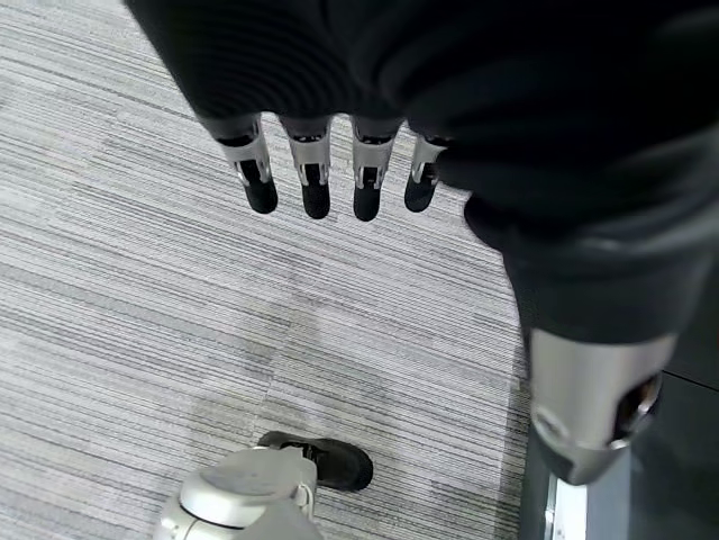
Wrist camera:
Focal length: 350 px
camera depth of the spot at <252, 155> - 135 mm
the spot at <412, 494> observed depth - 578 mm
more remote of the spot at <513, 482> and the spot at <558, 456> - the spot at <513, 482>
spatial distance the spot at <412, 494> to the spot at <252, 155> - 598 mm
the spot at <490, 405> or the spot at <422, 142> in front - the spot at <422, 142>
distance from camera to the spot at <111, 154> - 663 mm
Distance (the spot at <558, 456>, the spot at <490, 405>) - 634 mm
